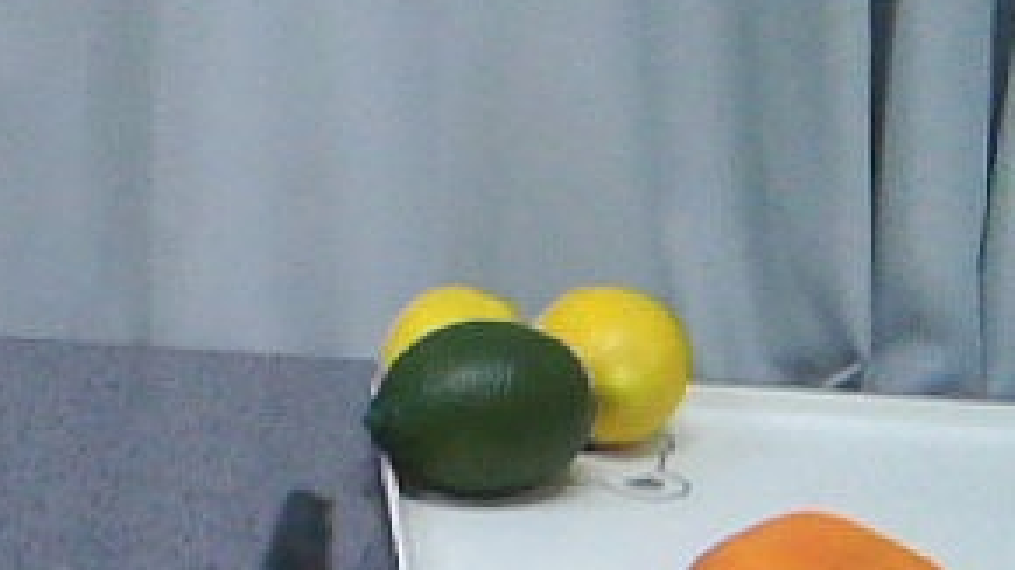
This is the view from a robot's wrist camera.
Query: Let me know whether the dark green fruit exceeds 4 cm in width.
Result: Yes
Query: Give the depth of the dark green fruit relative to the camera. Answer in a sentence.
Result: The dark green fruit is at a depth of 62.1 cm.
